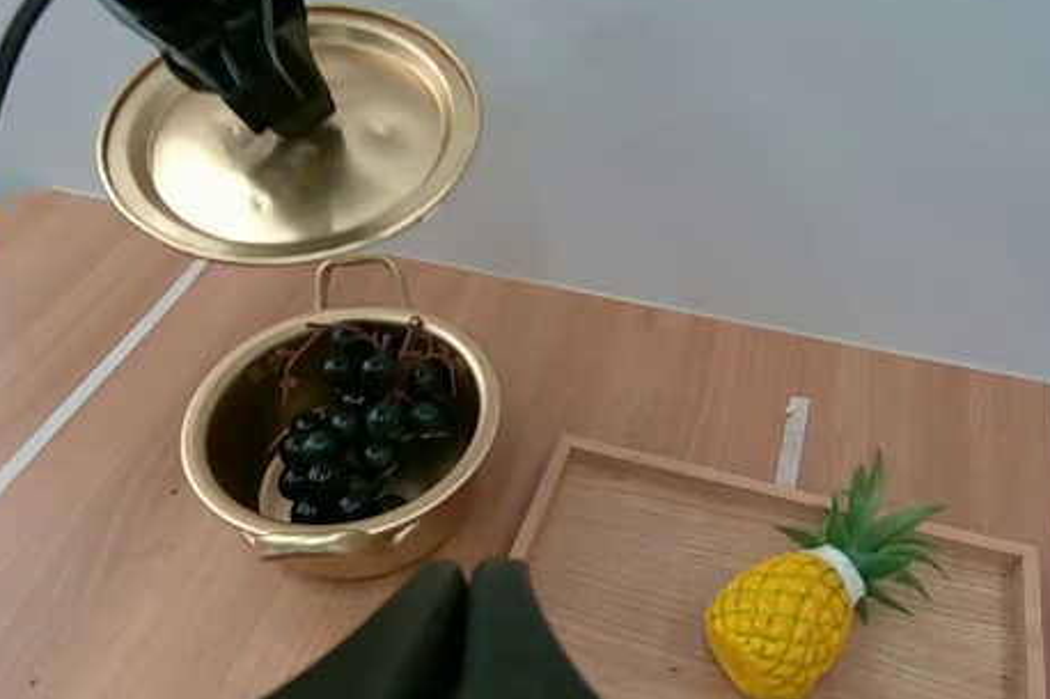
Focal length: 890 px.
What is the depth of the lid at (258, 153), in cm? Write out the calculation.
Actual size: about 16.9 cm
Opposite edges: (115, 201), (474, 81)
Size in pixels = sqrt((474 - 115)^2 + (201 - 81)^2) = 379 px
Distance = focal length * actual size / size in pixels = 890 * 16.9 / 379 = 39.7 cm
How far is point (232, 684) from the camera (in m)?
0.436
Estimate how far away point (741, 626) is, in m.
0.388
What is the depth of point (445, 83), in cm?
41.9
